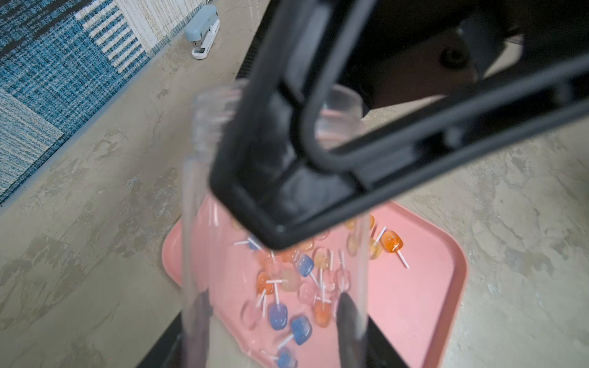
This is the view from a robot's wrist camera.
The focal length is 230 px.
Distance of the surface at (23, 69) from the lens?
roughly 29.5 centimetres
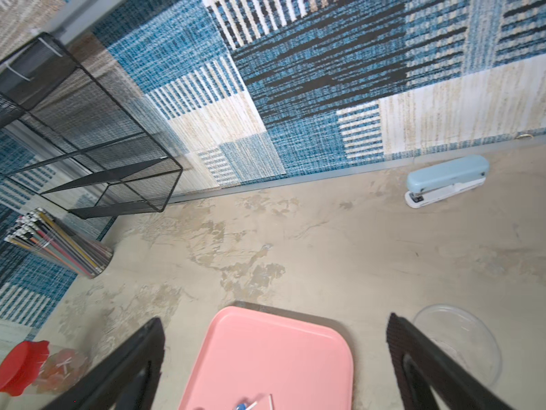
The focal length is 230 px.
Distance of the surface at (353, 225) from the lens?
roughly 38.6 centimetres
